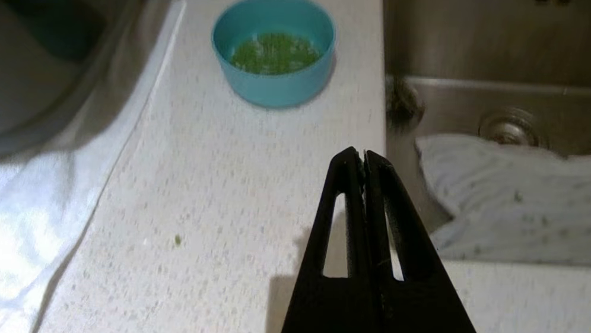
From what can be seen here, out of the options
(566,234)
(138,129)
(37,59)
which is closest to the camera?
(37,59)

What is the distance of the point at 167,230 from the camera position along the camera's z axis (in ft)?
0.977

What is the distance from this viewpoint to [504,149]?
53.9cm

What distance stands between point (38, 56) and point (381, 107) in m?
0.257

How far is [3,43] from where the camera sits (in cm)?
23.3

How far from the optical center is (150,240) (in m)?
0.294

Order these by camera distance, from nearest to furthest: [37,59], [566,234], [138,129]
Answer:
[37,59] → [138,129] → [566,234]

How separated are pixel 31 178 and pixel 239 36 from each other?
8.26 inches

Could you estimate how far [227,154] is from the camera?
0.331 metres

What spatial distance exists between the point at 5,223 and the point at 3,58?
0.127 m

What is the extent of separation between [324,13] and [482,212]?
318 mm

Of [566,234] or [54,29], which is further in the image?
[566,234]

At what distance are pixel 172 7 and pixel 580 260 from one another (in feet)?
1.896

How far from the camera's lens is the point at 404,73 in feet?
1.981

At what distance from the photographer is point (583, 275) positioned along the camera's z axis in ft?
0.843

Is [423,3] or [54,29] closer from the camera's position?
[54,29]

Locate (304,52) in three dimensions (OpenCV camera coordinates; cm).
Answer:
(0.8, -11.0, 37.4)

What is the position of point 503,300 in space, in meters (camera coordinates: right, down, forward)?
(0.145, 0.094, 0.253)

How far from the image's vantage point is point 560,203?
1.632 ft

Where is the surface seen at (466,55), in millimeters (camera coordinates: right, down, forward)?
(257, -167, 565)

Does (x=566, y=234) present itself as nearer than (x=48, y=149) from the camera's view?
No

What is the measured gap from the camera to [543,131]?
1.859ft

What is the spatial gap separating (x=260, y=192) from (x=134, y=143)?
120 mm
